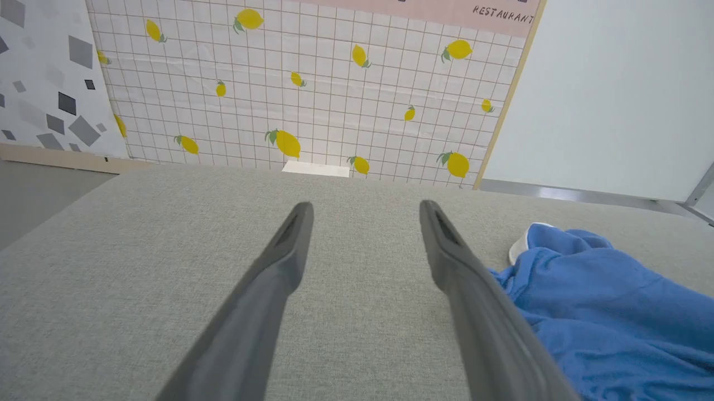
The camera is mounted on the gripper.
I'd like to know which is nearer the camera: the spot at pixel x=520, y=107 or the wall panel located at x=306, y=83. the wall panel located at x=306, y=83
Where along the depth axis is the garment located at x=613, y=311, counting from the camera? around 7.7 in
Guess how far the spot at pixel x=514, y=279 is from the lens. around 9.0 in
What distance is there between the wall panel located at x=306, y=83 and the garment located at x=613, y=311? around 32.0 in
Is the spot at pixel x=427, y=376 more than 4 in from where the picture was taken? yep
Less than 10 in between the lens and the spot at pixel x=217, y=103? nope
